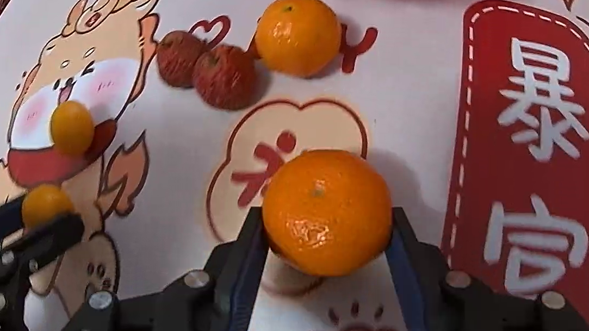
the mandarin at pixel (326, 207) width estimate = 1.7 inches.
